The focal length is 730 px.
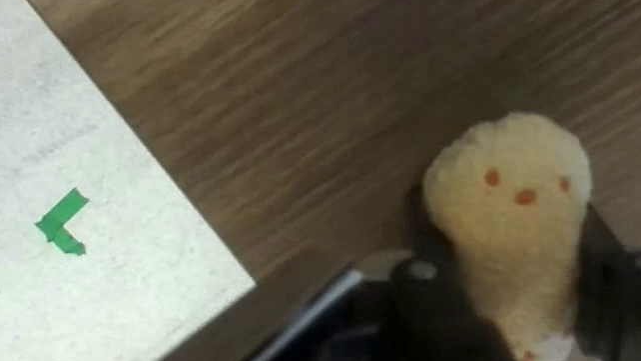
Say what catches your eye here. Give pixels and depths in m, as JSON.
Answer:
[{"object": "potato", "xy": [512, 226], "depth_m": 0.149}]

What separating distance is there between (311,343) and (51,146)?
0.867m

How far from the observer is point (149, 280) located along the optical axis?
0.964 m

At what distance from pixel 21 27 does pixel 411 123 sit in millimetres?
809

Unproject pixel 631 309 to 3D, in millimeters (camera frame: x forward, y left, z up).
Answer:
(119, -52, -22)

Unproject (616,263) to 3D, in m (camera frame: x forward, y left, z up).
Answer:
(0.135, -0.056, -0.016)

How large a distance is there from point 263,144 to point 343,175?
0.80 inches

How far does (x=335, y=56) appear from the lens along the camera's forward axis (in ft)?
0.541

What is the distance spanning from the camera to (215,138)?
17.2cm

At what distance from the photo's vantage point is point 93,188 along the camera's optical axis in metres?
0.927

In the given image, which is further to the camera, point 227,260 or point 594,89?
point 227,260

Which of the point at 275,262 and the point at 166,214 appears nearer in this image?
the point at 275,262

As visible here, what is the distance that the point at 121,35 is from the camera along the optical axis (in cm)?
16.5

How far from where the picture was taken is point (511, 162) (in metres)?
0.151

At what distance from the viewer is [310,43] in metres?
0.164

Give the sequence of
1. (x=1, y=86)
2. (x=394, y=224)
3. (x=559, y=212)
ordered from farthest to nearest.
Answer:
(x=1, y=86) → (x=394, y=224) → (x=559, y=212)

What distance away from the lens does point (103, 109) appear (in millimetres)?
899

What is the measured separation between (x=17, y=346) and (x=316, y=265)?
3.182 ft
